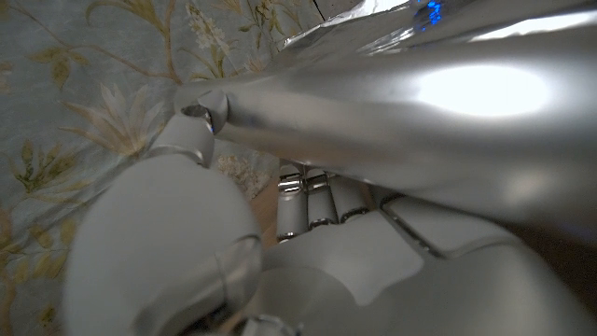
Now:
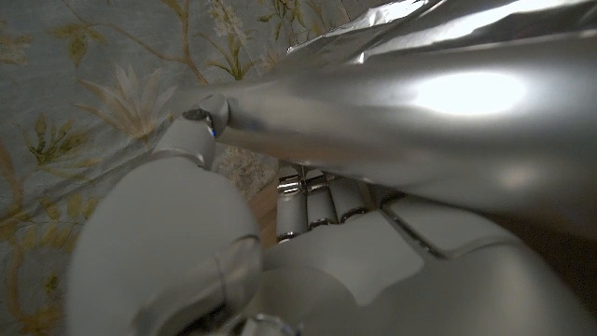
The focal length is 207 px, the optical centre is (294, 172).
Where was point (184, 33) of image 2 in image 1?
[167, 48]
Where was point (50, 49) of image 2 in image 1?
[32, 73]
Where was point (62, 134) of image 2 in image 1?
[50, 159]
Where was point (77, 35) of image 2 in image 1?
[59, 57]
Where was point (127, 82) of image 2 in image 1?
[113, 101]
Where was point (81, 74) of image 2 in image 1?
[66, 96]
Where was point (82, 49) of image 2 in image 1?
[65, 72]
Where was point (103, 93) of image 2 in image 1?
[89, 114]
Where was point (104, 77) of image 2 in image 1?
[90, 97]
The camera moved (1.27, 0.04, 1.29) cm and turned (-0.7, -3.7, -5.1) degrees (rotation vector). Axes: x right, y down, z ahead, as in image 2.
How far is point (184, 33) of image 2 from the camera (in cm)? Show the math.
Same point in image 1: (167, 48)
Lens distortion: small, but non-square pixels can throw off triangulation
Estimated depth ≈ 37.3 cm
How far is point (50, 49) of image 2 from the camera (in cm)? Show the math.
Same point in image 1: (32, 73)
Lens distortion: small, but non-square pixels can throw off triangulation
Estimated depth ≈ 26.3 cm
